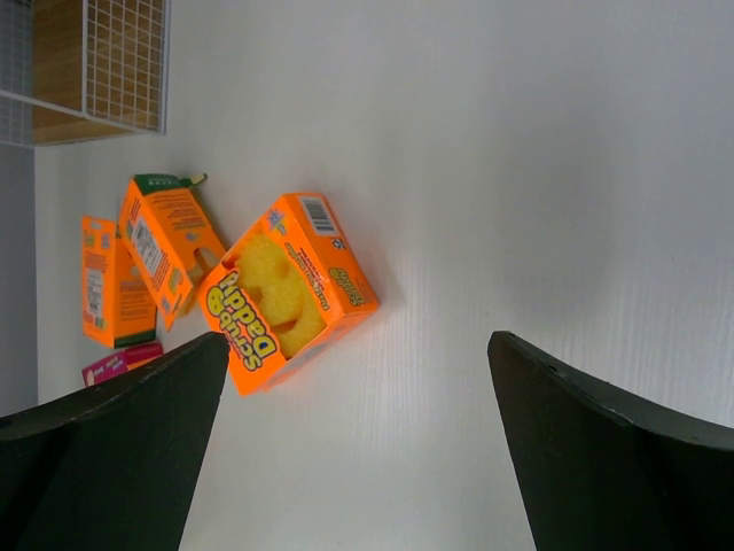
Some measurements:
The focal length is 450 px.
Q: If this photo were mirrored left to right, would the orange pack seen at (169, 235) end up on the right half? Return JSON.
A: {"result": "yes"}
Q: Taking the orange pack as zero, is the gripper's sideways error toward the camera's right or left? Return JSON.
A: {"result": "right"}
